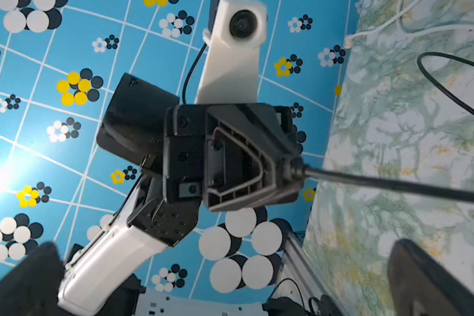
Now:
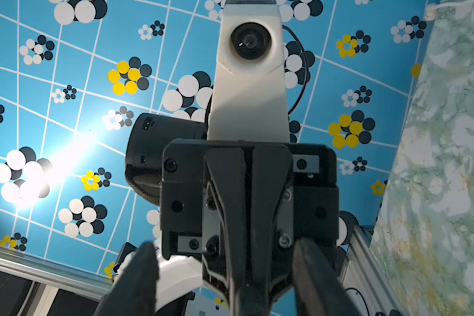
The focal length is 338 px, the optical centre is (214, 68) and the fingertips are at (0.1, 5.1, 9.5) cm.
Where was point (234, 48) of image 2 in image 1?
[231, 29]
